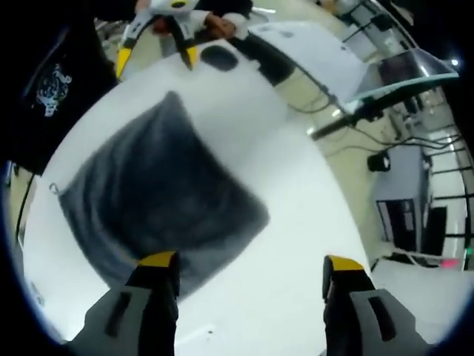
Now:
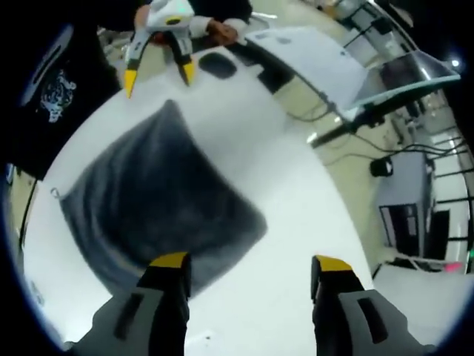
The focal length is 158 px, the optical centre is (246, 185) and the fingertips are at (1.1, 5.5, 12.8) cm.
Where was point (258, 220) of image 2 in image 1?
[260, 210]
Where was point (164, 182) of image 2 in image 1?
[167, 172]
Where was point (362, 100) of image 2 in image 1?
[363, 93]
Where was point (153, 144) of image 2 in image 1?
[156, 134]
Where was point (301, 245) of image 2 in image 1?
[303, 237]
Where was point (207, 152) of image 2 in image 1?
[209, 142]
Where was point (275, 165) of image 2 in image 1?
[277, 155]
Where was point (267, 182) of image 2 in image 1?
[269, 172]
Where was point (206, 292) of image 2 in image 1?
[209, 284]
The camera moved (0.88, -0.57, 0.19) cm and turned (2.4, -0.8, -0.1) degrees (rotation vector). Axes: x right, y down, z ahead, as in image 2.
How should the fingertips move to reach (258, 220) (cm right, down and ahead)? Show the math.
In image 1: (260, 210)
Lens distortion: small
Without the rotation = (260, 210) rotated by (-2.4, 0.8, 0.1) degrees = (262, 217)
Shift in x = 262 − 258 = 4 px, too small to triangulate
Depth ≈ 28.5 cm
Right of the camera = (x − centre x) × depth ÷ focal length = (258 − 246) × 28.5 ÷ 158 = 2.2 cm
Down from the camera = (y − centre y) × depth ÷ focal length = (220 − 185) × 28.5 ÷ 158 = 6.3 cm
From the fingertips = (right, down, depth) − fingertips = (2.2, 6.3, 28.5) − (1.1, 5.5, 12.8) = (1.1, 0.8, 15.7) cm
Is that point where the fingertips would close? no
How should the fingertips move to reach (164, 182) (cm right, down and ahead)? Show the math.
In image 1: (167, 172)
Lens distortion: small
Without the rotation = (167, 172) rotated by (-2.4, 0.8, 0.1) degrees = (170, 179)
Shift in x = 170 − 164 = 6 px, too small to triangulate
Depth ≈ 24.3 cm
Right of the camera ≈ -14.0 cm
Down from the camera ≈ -0.4 cm
From the fingertips = (right, down, depth) − fingertips = (-14.0, -0.4, 24.3) − (1.1, 5.5, 12.8) = (-15.1, -5.9, 11.5) cm
Is that point where the fingertips would close? no
